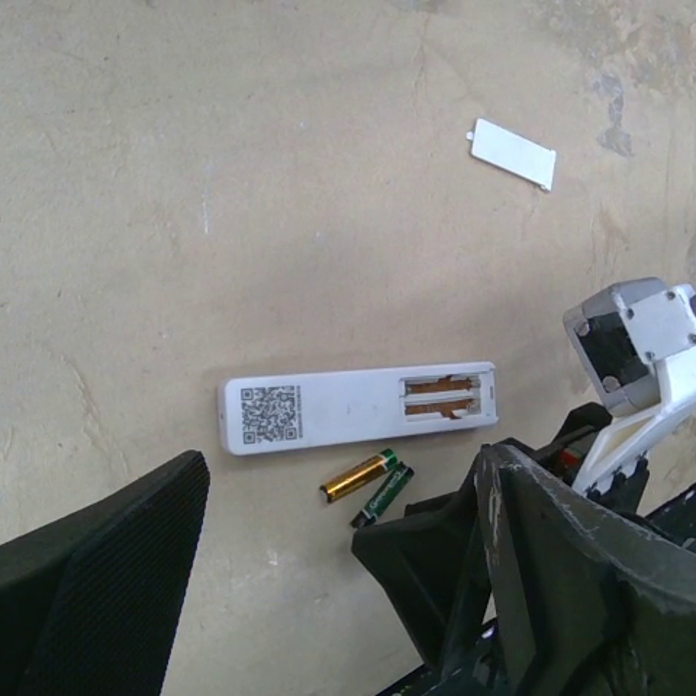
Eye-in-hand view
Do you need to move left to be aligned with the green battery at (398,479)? No.
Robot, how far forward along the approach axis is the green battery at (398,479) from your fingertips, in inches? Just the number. 3.5
